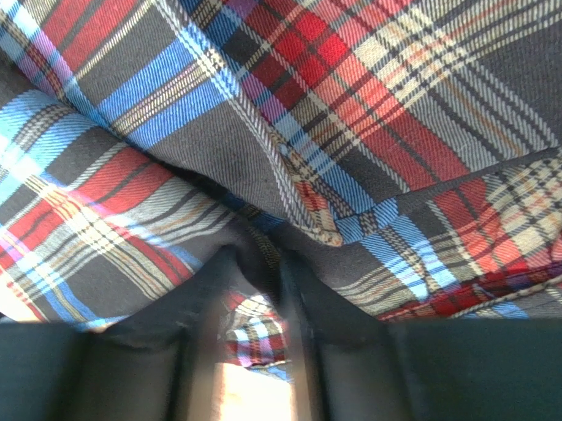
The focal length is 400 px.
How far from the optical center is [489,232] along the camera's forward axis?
0.137m

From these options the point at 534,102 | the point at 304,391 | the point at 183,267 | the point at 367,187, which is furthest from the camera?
the point at 183,267

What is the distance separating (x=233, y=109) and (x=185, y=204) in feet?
0.121

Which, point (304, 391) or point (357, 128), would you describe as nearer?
point (304, 391)

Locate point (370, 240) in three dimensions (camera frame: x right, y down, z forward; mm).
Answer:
(32, 11, 143)

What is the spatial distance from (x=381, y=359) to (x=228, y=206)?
0.099 meters

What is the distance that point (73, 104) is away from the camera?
0.408 ft

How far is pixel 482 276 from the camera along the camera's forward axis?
147mm

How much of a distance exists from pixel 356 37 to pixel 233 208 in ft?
0.214

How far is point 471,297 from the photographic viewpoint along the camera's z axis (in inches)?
5.93

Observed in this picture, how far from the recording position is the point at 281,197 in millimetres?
121

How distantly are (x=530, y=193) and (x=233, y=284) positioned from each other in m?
0.101

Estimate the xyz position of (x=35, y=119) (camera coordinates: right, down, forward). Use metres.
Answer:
(-0.077, -0.029, 0.119)

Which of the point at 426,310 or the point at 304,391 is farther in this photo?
the point at 426,310

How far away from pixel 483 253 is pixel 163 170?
0.113m

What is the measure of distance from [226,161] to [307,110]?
1.17 inches

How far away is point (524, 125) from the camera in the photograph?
11.0cm

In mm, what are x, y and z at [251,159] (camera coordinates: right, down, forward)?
(-9, -15, 118)

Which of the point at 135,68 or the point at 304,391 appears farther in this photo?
the point at 135,68

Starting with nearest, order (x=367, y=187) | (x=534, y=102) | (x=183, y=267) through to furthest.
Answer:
(x=534, y=102)
(x=367, y=187)
(x=183, y=267)

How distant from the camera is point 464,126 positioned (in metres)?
0.112

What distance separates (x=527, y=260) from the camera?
0.449ft

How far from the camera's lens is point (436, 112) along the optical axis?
113 millimetres
